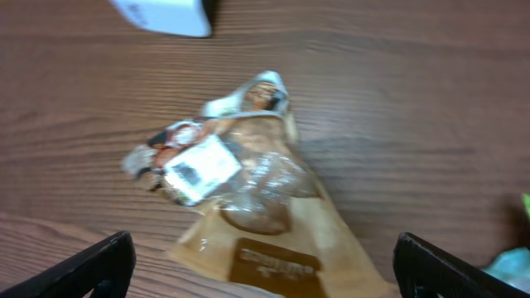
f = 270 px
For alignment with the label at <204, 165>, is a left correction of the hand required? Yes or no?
yes
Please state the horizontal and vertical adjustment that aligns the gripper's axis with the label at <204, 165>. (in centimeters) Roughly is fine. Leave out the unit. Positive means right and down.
(-5, 3)
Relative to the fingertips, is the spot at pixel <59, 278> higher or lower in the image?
lower
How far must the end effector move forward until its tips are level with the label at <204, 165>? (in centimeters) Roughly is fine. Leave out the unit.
12
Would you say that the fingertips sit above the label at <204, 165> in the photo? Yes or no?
no
